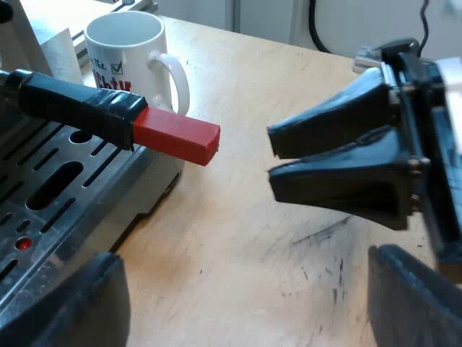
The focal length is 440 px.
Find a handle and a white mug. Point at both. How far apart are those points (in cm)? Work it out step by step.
Handle: at (169, 61), depth ≈ 43.2 cm
White mug: at (131, 59), depth ≈ 43.2 cm
Difference in the image plane ≈ 3.7 cm
Depth difference = 43.2 - 43.2 = 0.0 cm
Straight-line distance = √(difference in the image plane² + depth difference²) = √(3.7² + 0.0²) = 3.7 cm
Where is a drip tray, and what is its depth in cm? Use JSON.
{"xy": [74, 189], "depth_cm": 33.9}
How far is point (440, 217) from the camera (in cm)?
19.2
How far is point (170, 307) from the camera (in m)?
0.33
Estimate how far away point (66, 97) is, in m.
0.25
